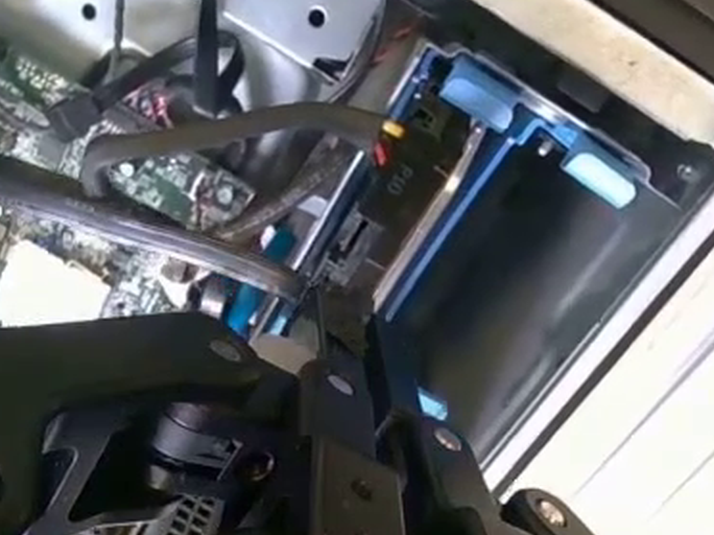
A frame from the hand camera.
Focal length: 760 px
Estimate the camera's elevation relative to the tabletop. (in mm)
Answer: approximately 327 millimetres
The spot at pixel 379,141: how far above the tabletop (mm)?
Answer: approximately 152 millimetres
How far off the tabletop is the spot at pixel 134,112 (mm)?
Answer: approximately 19 millimetres
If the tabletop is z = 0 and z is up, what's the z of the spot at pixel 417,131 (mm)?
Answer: approximately 155 millimetres
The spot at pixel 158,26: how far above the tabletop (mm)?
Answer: approximately 0 millimetres
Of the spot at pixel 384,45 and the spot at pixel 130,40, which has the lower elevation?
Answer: the spot at pixel 130,40
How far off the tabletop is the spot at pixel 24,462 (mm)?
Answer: approximately 269 millimetres
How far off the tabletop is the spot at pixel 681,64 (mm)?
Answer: approximately 165 millimetres
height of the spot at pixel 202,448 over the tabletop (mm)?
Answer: approximately 240 millimetres
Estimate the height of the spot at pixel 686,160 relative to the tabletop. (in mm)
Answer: approximately 153 millimetres
